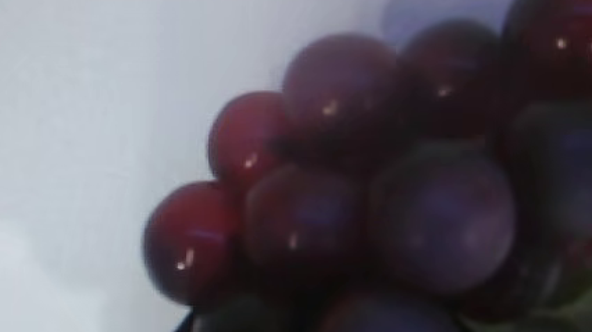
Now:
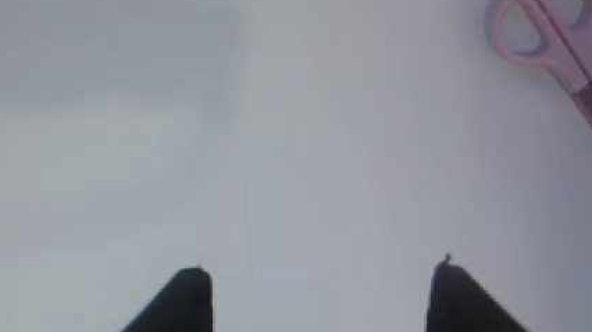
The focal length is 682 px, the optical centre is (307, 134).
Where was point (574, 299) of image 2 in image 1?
out of view
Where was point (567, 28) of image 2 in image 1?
out of view
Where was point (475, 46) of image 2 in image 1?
out of view
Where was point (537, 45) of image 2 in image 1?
out of view
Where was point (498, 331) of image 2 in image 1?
on the gripper
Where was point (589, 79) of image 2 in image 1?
out of view
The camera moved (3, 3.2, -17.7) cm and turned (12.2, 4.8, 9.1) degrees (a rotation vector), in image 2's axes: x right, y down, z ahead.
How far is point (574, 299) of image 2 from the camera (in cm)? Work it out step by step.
Match in image 1: out of view, so can't triangulate
Depth ≈ 31.6 cm
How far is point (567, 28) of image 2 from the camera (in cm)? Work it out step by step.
Match in image 1: out of view, so can't triangulate
Depth ≈ 30.9 cm
